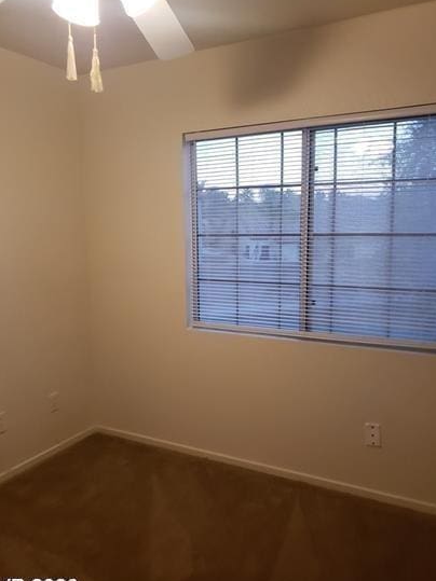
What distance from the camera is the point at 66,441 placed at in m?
2.87

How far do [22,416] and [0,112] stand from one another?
1767mm

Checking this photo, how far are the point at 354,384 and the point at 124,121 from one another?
2.10 m

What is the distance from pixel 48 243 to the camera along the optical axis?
263 centimetres

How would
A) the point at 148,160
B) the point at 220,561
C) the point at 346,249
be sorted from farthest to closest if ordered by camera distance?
the point at 148,160, the point at 346,249, the point at 220,561

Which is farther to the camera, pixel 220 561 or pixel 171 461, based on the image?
pixel 171 461

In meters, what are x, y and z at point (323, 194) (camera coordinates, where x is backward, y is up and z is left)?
(-2.24, 0.52, -0.57)

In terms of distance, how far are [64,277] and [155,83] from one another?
1.36 metres

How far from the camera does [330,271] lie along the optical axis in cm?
226

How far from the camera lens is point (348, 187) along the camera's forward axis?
85.6 inches

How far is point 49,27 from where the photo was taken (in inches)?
80.7

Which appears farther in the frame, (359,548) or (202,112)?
(202,112)

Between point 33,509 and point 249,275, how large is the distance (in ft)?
5.58

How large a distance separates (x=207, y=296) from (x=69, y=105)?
1544mm

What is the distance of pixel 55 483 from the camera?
8.02 feet

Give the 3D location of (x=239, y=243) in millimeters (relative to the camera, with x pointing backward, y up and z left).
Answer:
(-2486, 285, -126)

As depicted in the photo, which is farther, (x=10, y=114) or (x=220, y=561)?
(x=10, y=114)

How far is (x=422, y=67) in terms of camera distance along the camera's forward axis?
1.91 metres

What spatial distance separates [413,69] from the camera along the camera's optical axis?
193 cm

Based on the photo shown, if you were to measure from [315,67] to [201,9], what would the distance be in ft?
2.12

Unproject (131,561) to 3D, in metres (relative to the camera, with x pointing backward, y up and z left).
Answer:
(-1.86, -1.18, 0.38)

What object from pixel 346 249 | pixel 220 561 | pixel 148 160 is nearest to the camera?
pixel 220 561

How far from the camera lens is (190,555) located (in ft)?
6.19
